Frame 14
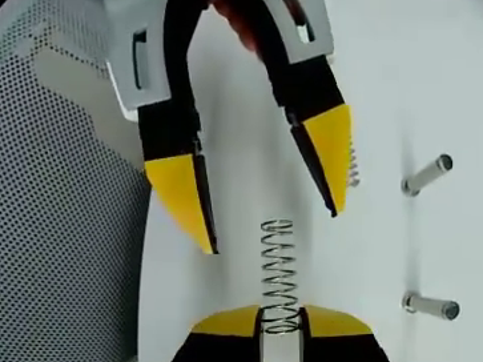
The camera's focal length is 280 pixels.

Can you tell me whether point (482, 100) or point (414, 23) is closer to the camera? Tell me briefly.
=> Looks like point (482, 100).
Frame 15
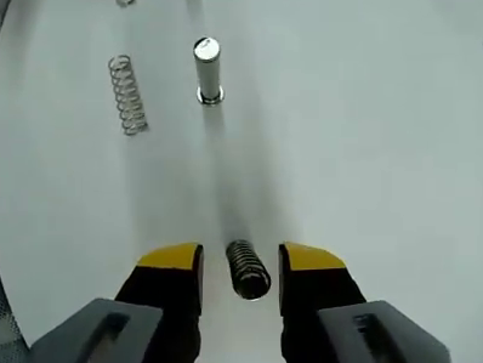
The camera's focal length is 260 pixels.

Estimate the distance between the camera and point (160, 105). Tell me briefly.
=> Roughly 15.1 centimeters.
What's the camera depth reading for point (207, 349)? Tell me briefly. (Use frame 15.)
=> Maybe 14.7 centimeters.
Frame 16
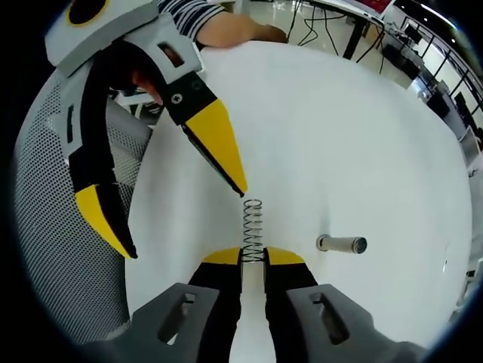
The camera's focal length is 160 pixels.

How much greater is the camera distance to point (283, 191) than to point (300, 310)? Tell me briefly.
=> Roughly 10.8 centimeters.
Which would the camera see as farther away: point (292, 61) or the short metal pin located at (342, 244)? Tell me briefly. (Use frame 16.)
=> Point (292, 61).
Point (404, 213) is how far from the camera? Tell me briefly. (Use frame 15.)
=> Estimated at 16.4 centimeters.
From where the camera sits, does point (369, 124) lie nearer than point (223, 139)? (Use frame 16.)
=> No.
